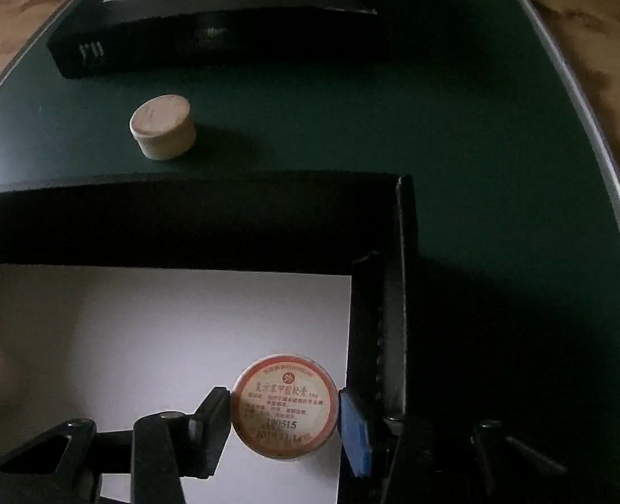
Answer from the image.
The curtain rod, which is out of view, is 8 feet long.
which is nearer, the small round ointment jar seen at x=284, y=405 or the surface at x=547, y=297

Closer: the small round ointment jar seen at x=284, y=405

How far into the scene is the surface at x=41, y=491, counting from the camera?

Estimated at 52 mm.

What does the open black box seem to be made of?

It seems to be made of cardboard.

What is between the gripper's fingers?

A small round container with a printed label

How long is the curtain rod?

8 feet

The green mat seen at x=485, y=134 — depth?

Roughly 260 mm from the viewpoint.

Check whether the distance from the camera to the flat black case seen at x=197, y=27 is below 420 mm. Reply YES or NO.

YES

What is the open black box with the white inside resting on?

The open black box is on the dark green surface.

